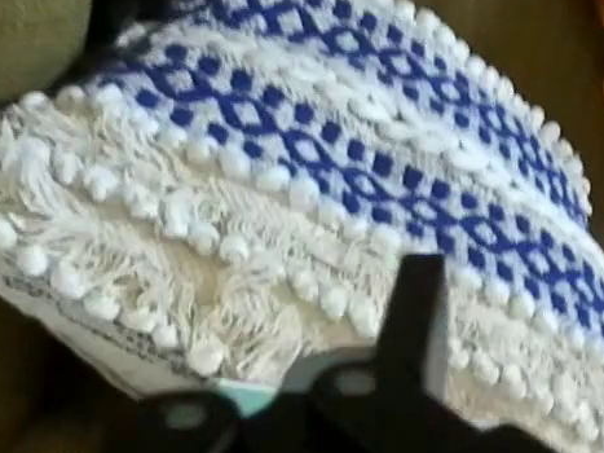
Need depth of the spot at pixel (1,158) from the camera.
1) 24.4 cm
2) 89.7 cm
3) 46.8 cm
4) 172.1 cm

3

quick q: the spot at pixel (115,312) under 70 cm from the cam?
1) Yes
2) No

1

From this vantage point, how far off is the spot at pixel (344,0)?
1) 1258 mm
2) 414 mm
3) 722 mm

3

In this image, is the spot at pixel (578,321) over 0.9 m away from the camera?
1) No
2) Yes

1

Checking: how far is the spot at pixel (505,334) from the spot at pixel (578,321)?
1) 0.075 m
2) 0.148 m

1

